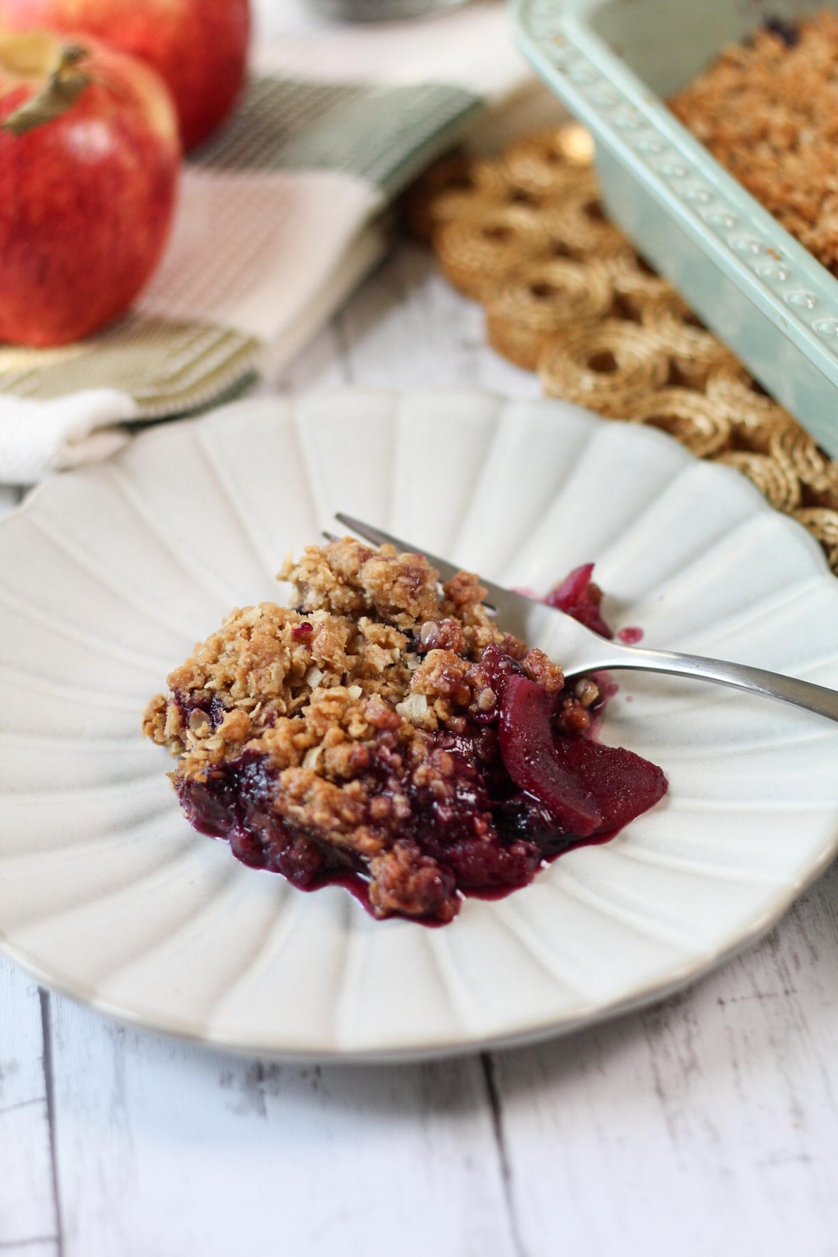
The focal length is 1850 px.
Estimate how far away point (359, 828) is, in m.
0.418
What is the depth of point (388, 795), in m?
0.424
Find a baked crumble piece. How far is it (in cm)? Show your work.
Location: (392, 734)
Edge pixels: (151, 700), (663, 783)
Size in pixels = sqrt((663 - 151)^2 + (783 - 700)^2) = 519 px
Real size ≈ 12.3 cm
Distance from the camera = focal length * real size / size in pixels = 1850 * 12.3 / 519 = 43.8 cm
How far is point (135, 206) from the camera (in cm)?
59.0
